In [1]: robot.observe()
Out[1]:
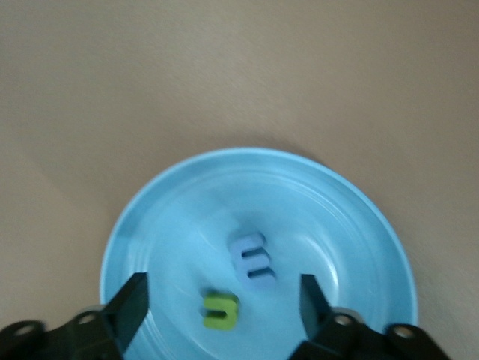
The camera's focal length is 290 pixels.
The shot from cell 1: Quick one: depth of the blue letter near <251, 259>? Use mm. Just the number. 192
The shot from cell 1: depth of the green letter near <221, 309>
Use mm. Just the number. 199
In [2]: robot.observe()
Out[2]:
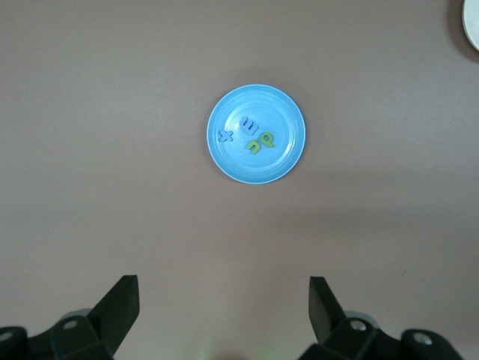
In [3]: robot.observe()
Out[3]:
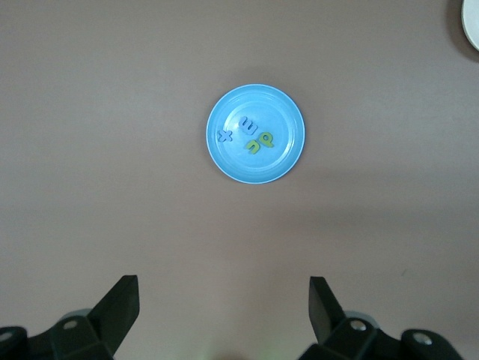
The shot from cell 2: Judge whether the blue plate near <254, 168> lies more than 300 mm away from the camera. yes
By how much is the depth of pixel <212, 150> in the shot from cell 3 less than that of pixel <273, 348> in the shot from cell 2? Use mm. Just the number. 91
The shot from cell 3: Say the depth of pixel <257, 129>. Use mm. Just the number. 602
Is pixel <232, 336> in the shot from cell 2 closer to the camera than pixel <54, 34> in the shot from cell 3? no
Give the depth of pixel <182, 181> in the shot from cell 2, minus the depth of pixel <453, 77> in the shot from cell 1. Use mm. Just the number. 453
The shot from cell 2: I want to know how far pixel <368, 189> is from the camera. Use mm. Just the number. 622
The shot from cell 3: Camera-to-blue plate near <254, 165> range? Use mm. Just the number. 614
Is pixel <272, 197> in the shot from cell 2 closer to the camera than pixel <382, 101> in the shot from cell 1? no
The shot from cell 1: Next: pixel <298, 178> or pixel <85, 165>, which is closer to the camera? pixel <298, 178>
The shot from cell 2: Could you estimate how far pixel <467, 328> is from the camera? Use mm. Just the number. 665
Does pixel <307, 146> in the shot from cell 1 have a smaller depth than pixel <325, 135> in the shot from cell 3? yes
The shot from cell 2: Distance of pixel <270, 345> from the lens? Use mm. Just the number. 688
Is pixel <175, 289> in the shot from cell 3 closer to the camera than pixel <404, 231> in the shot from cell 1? no
